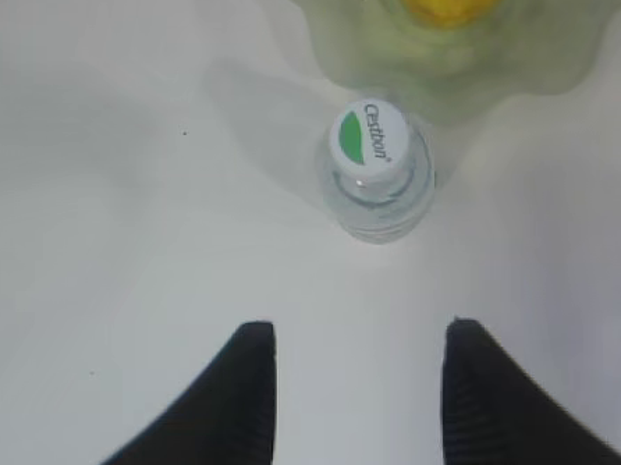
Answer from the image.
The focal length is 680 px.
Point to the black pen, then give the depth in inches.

The camera can't see the black pen from here.

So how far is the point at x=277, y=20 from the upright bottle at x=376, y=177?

9.2 inches

